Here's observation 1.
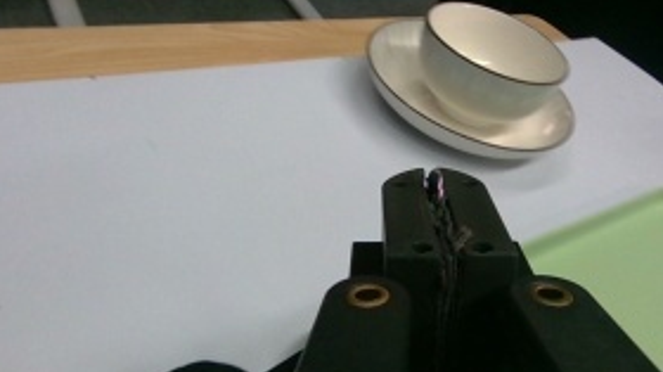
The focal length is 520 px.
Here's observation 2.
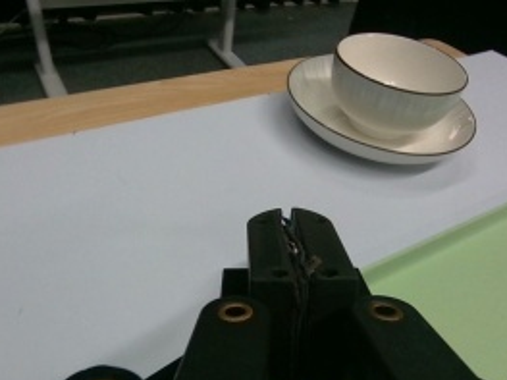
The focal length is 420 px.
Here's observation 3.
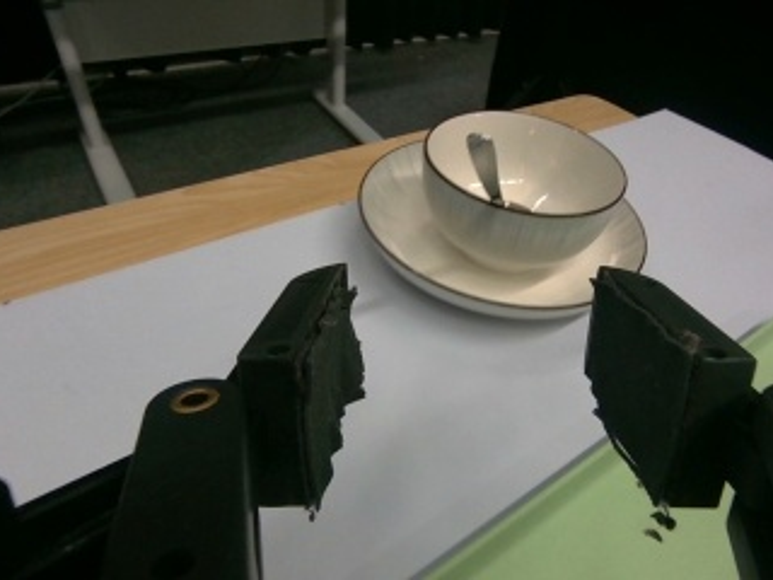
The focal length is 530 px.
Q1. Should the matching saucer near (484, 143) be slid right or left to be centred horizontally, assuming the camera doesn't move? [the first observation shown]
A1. Left

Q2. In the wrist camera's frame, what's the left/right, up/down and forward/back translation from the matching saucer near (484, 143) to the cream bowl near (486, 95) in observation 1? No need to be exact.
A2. Right: 3 millimeters, up: 34 millimeters, forward: 4 millimeters

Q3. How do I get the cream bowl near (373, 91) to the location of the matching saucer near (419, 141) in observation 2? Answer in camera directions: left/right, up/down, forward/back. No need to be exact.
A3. Right: 59 millimeters, down: 29 millimeters, forward: 52 millimeters

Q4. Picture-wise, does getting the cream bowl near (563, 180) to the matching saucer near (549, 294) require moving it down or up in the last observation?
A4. Down

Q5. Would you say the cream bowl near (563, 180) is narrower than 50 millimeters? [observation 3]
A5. No

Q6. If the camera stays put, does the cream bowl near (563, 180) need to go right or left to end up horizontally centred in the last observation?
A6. Left

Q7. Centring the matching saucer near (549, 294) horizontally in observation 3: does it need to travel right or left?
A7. Left

